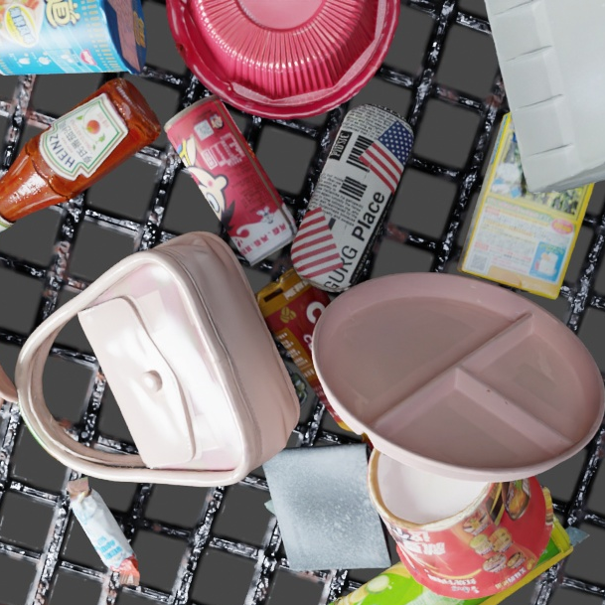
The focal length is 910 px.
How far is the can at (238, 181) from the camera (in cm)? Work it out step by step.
Edge pixels: (185, 108), (274, 254)
Actual span ≈ 14.1 cm
Span in pixels = √((274 − 185)² + (254 − 108)²) = 171 px
Depth = focal length × actual span ÷ span in pixels = 910 × 14.1 ÷ 171 = 75.0 cm
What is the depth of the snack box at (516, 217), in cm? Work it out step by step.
Edge pixels: (510, 114), (462, 271)
Actual span ≈ 13.9 cm
Span in pixels = √((510 − 462)² + (271 − 114)²) = 164 px
Depth = focal length × actual span ÷ span in pixels = 910 × 13.9 ÷ 164 = 77.1 cm
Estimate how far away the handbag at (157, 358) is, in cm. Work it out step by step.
Edge pixels: (15, 380), (292, 380)
Actual span ≈ 22.8 cm
Span in pixels = 292 − 15 = 277 px
Depth = focal length × actual span ÷ span in pixels = 910 × 22.8 ÷ 277 = 74.9 cm
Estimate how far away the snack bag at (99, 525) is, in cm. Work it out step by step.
Edge pixels: (72, 480), (136, 585)
Actual span ≈ 10.8 cm
Span in pixels = √((136 − 72)² + (585 − 480)²) = 123 px
Depth = focal length × actual span ÷ span in pixels = 910 × 10.8 ÷ 123 = 79.9 cm
